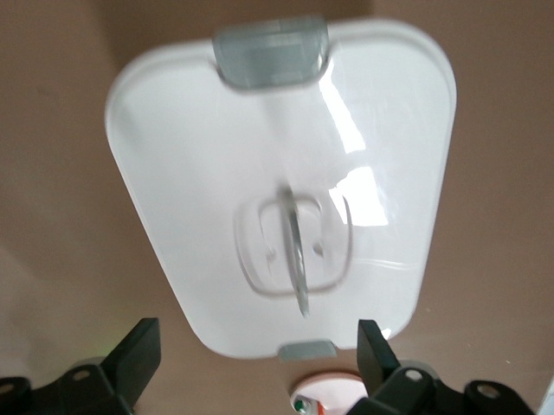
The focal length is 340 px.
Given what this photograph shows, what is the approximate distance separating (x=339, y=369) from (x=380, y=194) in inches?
22.13

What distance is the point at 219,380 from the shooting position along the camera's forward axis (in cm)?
70.5

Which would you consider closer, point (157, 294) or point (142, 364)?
point (142, 364)

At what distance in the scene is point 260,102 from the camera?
207mm

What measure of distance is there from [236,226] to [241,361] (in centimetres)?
49.3

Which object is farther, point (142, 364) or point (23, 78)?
point (23, 78)

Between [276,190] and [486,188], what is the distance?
0.34m

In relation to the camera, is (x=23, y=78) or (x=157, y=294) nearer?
(x=23, y=78)

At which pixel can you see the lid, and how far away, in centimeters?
(199, 138), 22.1 centimeters

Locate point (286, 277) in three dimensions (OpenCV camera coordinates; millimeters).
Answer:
(6, 61, 306)

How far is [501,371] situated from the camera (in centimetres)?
73.0

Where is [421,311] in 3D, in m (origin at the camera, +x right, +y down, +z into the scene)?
(0.251, 0.178, 0.592)

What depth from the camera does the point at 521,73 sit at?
355 mm

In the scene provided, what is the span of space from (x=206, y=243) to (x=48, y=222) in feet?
0.98

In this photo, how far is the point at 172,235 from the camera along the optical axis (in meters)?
0.27

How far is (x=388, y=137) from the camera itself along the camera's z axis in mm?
227

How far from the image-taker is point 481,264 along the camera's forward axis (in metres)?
0.53

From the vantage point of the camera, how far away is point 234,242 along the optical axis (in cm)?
27.8
